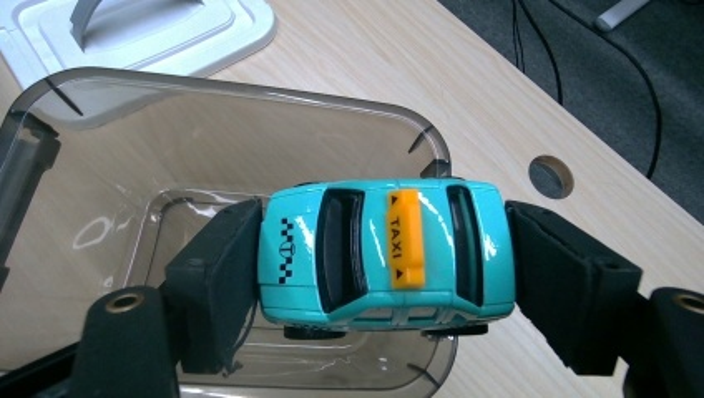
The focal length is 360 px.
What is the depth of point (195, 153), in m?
0.274
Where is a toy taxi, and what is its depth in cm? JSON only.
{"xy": [386, 247], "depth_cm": 7.8}
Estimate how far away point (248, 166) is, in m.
0.289
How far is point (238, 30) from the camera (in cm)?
37.8
